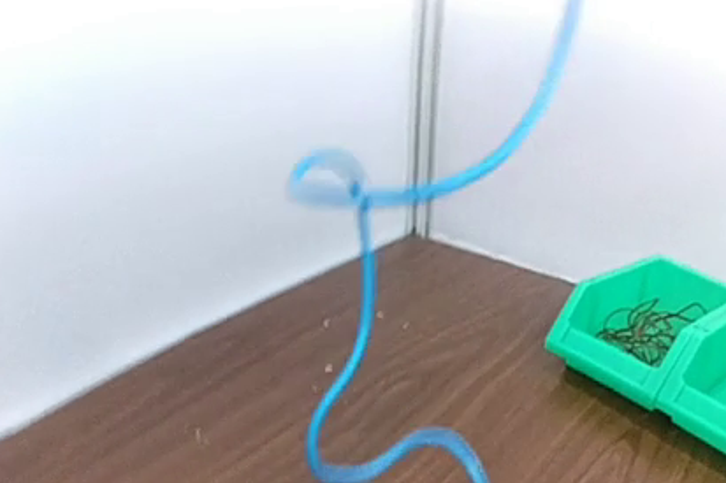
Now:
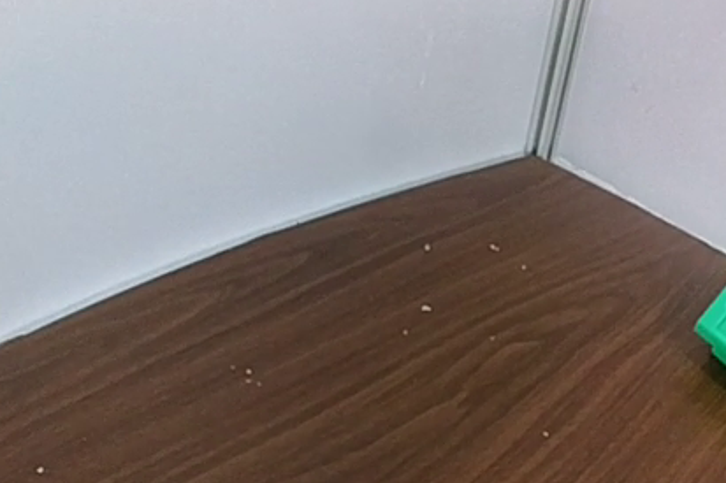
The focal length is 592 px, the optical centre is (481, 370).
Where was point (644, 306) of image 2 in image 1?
[507, 339]
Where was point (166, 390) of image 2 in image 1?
[136, 453]
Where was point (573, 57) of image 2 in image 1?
[434, 144]
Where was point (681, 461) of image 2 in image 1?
[540, 445]
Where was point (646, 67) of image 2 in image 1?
[494, 142]
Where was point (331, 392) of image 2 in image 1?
[262, 437]
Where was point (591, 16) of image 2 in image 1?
[443, 107]
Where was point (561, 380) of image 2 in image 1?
[439, 403]
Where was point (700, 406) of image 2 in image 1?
[557, 404]
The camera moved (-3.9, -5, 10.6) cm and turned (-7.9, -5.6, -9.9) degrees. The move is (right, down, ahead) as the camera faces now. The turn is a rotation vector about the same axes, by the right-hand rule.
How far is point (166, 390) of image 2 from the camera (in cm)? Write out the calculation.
In image 1: (136, 453)
Lens distortion: too large to triangulate
Estimated depth ~ 32.9 cm
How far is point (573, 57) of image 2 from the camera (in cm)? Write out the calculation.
In image 1: (434, 144)
Lens distortion: too large to triangulate
Estimated depth ~ 65.7 cm
